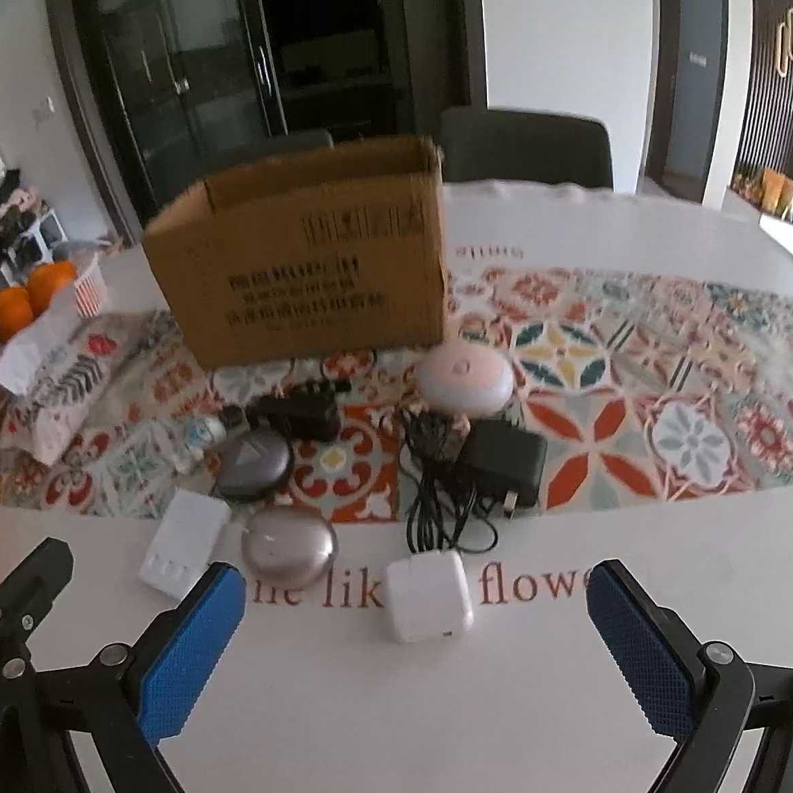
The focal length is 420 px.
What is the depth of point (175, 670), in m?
0.069
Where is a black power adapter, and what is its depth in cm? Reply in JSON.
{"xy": [503, 457], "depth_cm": 25.0}
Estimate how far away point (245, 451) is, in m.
0.270
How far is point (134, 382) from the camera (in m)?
0.375
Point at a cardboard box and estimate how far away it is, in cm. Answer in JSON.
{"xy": [315, 252], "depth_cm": 26.9}
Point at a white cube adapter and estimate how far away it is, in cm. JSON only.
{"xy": [428, 601], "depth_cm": 20.3}
